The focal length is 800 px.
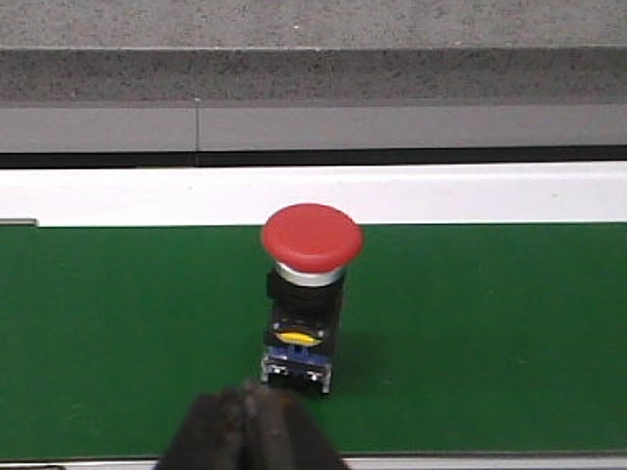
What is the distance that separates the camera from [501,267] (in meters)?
0.419

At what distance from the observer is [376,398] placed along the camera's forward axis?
34.4cm

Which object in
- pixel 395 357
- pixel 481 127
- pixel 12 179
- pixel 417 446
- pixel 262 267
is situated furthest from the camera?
pixel 481 127

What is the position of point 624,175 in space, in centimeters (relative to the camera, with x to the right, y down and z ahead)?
(22.9, -4.4, 62.9)

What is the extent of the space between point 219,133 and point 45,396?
11.83 inches

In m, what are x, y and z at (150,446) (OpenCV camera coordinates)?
(-0.064, 0.084, 0.314)

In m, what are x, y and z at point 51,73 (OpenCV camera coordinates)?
(-0.173, -0.108, 0.527)

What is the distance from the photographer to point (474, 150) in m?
0.634

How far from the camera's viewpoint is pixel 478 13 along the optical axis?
0.590 metres

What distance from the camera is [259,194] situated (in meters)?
0.572

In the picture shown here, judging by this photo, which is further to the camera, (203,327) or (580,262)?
(580,262)

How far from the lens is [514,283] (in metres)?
0.411

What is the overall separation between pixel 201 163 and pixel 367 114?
5.02 inches

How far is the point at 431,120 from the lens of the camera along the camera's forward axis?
1.981 feet

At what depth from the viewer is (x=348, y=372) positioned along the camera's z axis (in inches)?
13.95

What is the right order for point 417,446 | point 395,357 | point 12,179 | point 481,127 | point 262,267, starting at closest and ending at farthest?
point 417,446, point 395,357, point 262,267, point 12,179, point 481,127

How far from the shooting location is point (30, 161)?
1.906ft

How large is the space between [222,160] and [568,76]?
0.807 feet

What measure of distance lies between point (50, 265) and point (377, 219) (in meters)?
0.244

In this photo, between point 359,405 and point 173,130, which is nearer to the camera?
point 359,405

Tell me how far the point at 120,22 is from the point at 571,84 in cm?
31.0

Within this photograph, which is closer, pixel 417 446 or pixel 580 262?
pixel 417 446

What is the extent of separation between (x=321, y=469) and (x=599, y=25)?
1.844 ft
